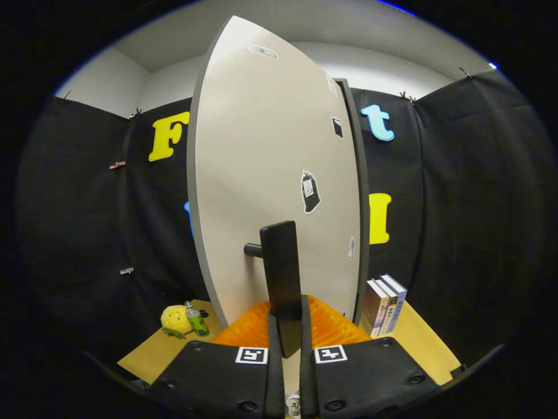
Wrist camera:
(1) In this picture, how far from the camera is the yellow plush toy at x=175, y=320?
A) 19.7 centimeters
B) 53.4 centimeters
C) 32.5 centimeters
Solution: B)
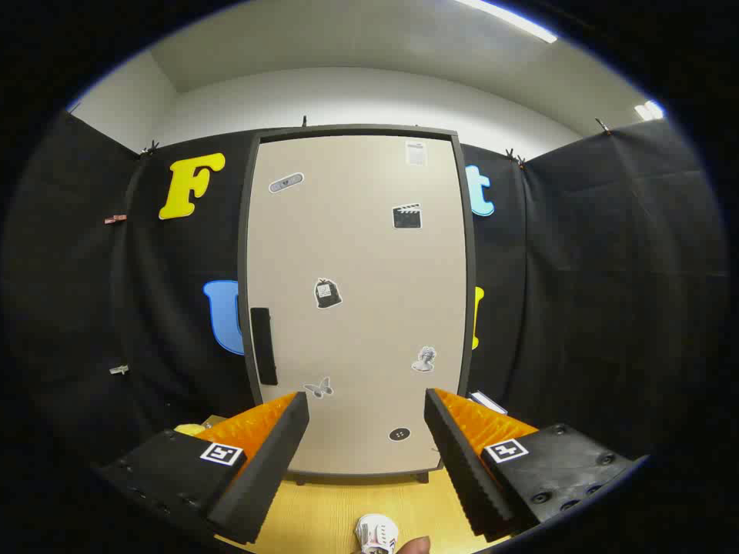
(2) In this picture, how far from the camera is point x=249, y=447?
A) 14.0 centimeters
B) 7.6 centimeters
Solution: B)
